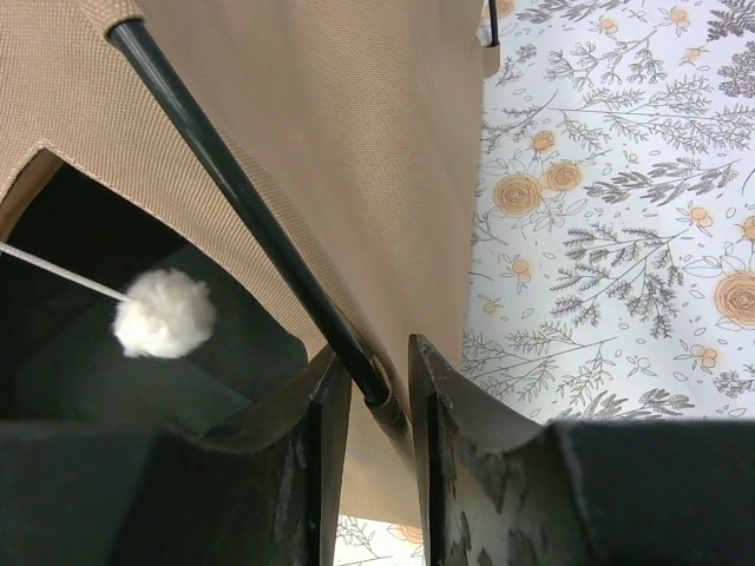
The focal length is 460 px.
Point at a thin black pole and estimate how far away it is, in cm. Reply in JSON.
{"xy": [130, 35], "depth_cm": 8.6}
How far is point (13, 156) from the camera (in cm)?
12.8
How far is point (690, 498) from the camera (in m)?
0.030
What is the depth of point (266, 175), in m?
0.130
